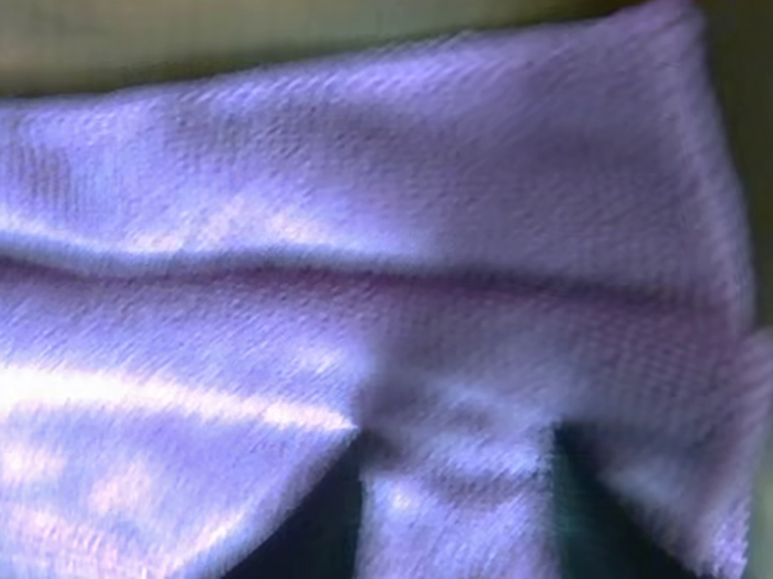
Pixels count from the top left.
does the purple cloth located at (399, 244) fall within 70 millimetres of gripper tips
Yes.

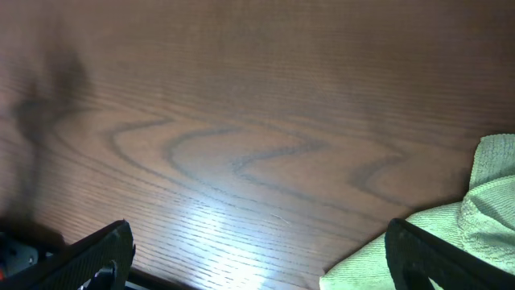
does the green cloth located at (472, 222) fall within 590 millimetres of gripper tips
Yes.

